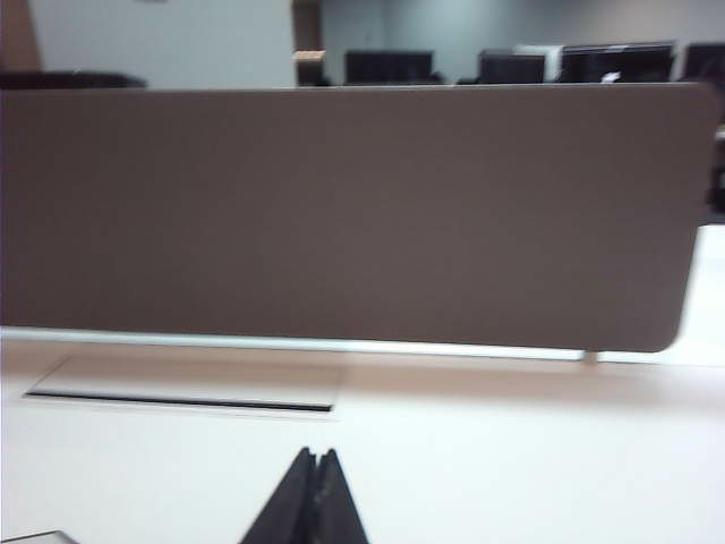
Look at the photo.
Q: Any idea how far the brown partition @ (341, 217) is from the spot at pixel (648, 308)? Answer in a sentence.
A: The direct distance between the brown partition @ (341, 217) and the spot at pixel (648, 308) works out to 37.7 centimeters.
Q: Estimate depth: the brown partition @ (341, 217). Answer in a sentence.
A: Looking through the camera, the brown partition @ (341, 217) is about 60.3 centimeters away.
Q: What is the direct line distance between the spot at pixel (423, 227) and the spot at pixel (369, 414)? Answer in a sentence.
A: The estimated distance from the spot at pixel (369, 414) to the spot at pixel (423, 227) is 22.0 centimeters.
